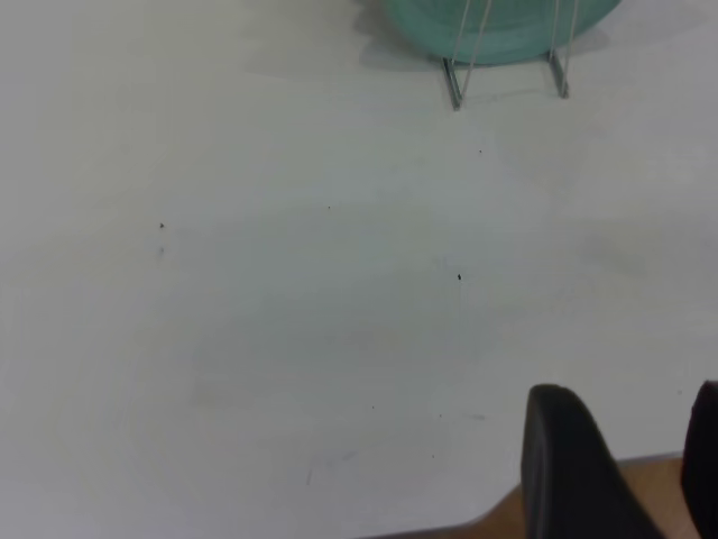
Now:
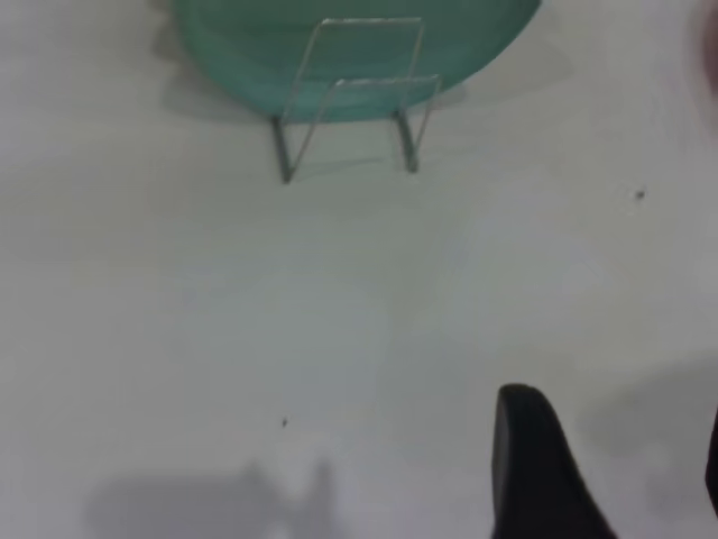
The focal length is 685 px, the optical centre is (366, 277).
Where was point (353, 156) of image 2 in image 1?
[511, 89]
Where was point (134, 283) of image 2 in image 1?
[339, 180]
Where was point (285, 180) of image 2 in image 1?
[455, 108]
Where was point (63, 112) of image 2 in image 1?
[290, 70]
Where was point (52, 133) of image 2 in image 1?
[282, 83]
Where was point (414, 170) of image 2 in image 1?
[564, 96]
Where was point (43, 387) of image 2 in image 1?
[275, 249]
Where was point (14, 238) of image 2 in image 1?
[256, 151]
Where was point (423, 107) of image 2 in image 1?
[571, 51]
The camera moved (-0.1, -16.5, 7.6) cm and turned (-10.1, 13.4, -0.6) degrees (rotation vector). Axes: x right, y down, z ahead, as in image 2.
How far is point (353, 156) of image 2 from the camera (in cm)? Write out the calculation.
In image 1: (511, 89)
Lens distortion: small
With the camera's turn undone = (511, 89) rotated by (10.1, -13.4, 0.6) degrees = (355, -43)
Disparity in y = -43 - 156 = -199 px
Pixels from centre = -43 - 277 = -320 px
Depth = (focal length * move down - pixels from centre * move ahead) / disparity = (685 * (-16.5) - (-320) * 7.6) / (-199) = (-11302.5 - (-2432)) / (-199) = -8870.5 / (-199) = 44.6 cm
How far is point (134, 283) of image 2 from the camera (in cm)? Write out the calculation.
In image 1: (339, 180)
Lens distortion: small
With the camera's turn undone = (339, 180) rotated by (10.1, -13.4, 0.6) degrees = (171, 44)
Disparity in y = 44 - 283 = -239 px
Pixels from centre = 44 - 277 = -233 px
Depth = (focal length * move down - pixels from centre * move ahead) / disparity = (685 * (-16.5) - (-233) * 7.6) / (-239) = (-11302.5 - (-1770.8)) / (-239) = -9531.7 / (-239) = 39.9 cm
